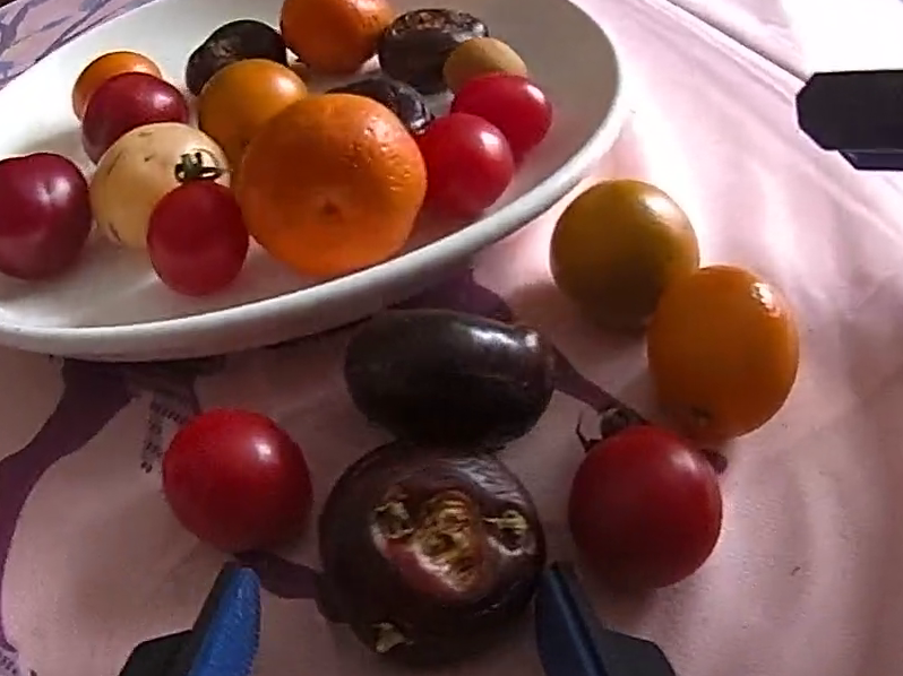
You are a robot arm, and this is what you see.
Sliding the dark mangosteen straight sideways in the image until it meets the red tomato at column 237, row 479, which direction would it travel: right or left?

left

Would a line sliding down from the top of the photo reach the dark mangosteen before the dark plum-like fruit at column 450, row 379?

no

If the red tomato at column 237, row 479 were shoved to the right across the picture, would it head toward the middle or the edge?

the middle

